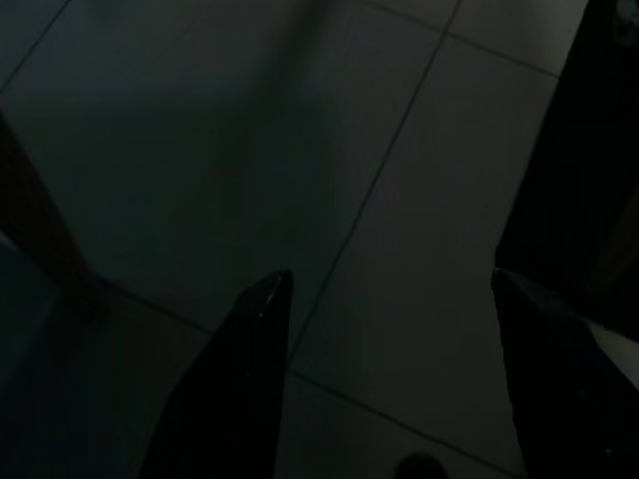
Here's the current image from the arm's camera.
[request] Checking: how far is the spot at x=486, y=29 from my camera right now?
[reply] 82.7 centimetres
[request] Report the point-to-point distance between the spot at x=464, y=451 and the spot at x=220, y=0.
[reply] 79.7 centimetres
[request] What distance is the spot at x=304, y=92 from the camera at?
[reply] 82.9 centimetres
